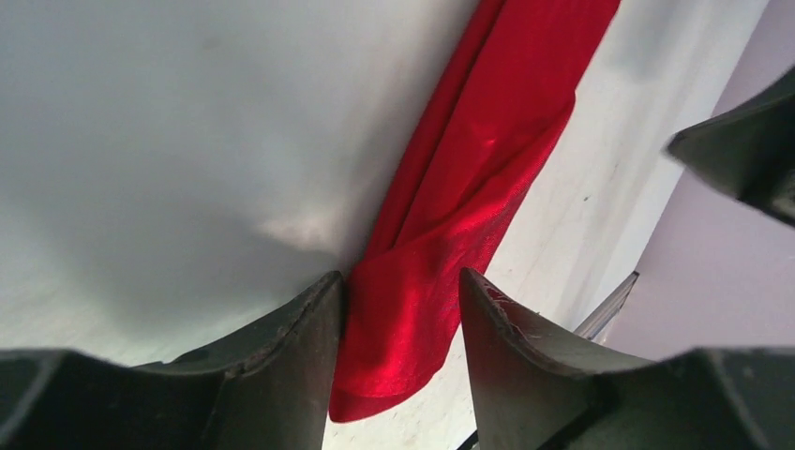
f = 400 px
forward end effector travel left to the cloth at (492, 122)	3.6 centimetres.
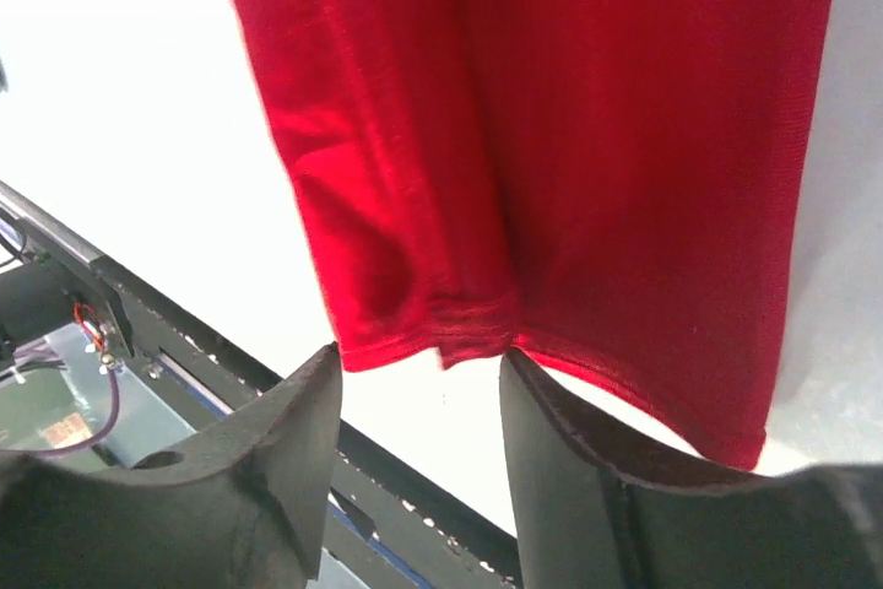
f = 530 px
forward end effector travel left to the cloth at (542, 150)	2.2 centimetres.
